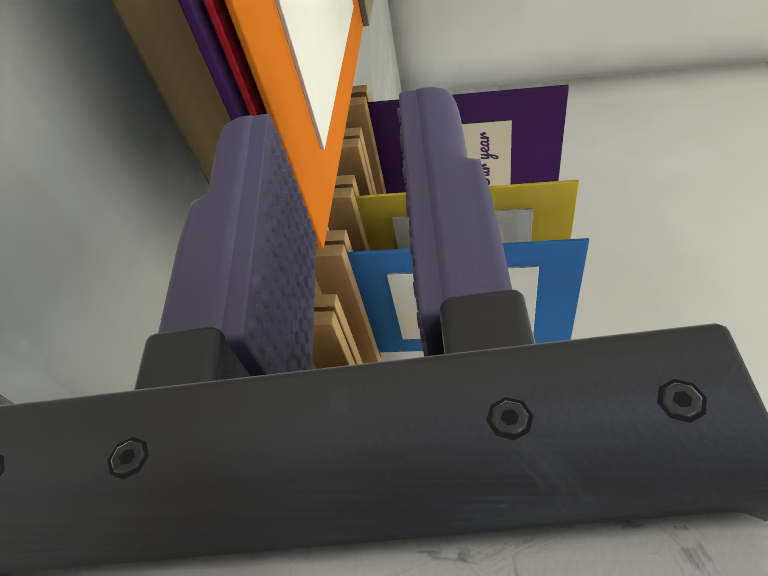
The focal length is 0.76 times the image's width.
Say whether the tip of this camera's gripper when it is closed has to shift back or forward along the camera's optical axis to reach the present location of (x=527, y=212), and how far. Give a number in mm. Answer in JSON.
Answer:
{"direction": "forward", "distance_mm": 227}

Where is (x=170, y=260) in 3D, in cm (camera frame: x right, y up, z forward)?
(-7.0, 0.9, 19.2)

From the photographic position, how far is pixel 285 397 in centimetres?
6.9

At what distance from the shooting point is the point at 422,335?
0.294 ft

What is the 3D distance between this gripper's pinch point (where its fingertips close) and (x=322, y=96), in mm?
68

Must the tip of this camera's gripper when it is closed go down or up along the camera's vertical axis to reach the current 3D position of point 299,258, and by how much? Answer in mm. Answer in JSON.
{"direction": "down", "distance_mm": 19}

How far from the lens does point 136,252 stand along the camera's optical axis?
0.568ft

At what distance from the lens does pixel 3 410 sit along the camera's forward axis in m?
0.074

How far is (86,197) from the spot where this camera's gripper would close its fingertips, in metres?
0.074

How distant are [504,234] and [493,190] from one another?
3.9 centimetres

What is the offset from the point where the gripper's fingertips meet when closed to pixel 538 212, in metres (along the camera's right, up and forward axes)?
(0.101, 0.021, 0.228)

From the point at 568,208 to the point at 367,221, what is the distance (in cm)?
12.3

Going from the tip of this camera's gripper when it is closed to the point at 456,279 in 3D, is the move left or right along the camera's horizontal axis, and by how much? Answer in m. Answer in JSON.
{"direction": "right", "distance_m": 0.017}

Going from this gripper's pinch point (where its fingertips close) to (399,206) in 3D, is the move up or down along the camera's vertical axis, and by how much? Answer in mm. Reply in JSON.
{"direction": "up", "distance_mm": 25}

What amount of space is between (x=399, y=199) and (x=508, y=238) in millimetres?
76

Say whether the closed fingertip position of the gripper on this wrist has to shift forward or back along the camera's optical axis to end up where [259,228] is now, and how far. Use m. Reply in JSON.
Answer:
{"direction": "back", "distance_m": 0.030}

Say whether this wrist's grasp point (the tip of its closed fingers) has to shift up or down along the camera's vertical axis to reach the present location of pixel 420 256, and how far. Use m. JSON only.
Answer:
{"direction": "down", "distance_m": 0.020}

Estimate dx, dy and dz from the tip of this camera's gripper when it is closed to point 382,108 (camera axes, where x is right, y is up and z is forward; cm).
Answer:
(0.6, 9.9, 27.7)

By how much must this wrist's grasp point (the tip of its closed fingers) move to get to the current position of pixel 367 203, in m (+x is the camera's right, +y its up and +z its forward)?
(-0.003, 0.026, 0.230)

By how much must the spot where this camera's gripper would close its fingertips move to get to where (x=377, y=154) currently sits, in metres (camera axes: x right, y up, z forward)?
(0.002, 0.074, 0.306)
